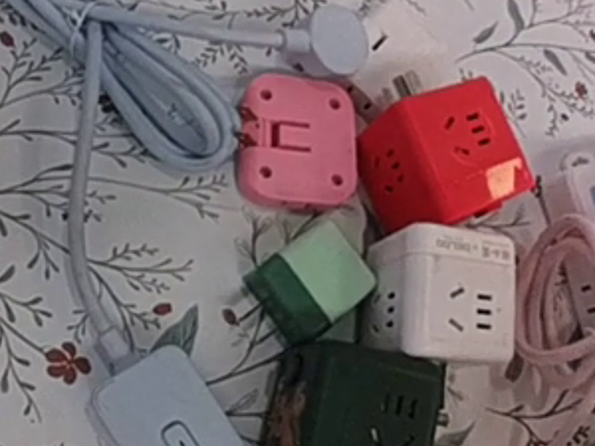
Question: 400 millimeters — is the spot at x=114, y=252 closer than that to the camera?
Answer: Yes

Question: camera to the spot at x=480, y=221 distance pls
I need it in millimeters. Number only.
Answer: 367

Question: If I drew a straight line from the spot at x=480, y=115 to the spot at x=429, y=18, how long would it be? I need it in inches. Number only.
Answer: 4

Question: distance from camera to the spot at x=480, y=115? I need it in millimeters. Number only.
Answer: 310

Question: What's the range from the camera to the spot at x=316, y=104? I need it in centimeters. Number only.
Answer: 33

